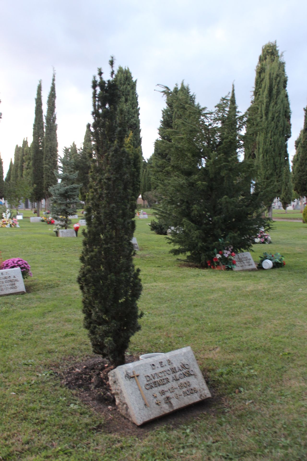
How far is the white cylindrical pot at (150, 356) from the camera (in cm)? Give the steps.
Edges: (139, 359), (164, 353)
Actual span ≈ 26.8 cm
Span in the image = √((164 − 139)² + (359 − 353)²) = 26 px
Focal length ≈ 370 px
Depth = focal length × actual span / span in the image = 370 × 26.8 / 26 = 381.4 cm
